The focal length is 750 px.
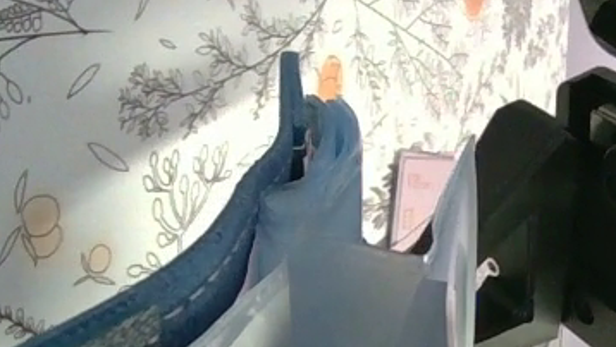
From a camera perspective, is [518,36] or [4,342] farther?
[518,36]

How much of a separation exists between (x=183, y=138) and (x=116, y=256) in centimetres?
3.6

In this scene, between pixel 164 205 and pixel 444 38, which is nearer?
pixel 164 205

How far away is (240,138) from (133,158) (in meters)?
0.043

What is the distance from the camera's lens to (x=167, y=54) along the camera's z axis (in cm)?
19.2

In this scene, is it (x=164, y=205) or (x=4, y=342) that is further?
(x=164, y=205)

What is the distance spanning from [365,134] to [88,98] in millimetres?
146

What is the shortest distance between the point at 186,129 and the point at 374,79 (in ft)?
0.384

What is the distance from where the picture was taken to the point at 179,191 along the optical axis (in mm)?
202

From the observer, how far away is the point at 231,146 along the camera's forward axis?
0.720ft

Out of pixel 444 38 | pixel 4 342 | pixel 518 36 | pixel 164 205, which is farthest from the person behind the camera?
pixel 518 36

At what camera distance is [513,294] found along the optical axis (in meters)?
0.180

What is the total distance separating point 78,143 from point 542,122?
101 mm

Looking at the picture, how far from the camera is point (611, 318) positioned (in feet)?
0.580

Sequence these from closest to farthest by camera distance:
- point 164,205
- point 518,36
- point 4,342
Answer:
point 4,342 → point 164,205 → point 518,36

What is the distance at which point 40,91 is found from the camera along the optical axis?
0.160 metres

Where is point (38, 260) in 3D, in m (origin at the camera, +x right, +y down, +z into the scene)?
(-0.054, 0.018, 0.164)

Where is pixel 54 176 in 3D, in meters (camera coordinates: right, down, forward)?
(-0.051, 0.001, 0.166)

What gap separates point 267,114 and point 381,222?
0.351 feet

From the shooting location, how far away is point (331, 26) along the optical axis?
0.264 m

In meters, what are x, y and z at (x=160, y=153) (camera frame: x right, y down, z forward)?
(-0.035, -0.005, 0.194)

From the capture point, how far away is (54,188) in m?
0.166

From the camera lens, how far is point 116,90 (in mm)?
178
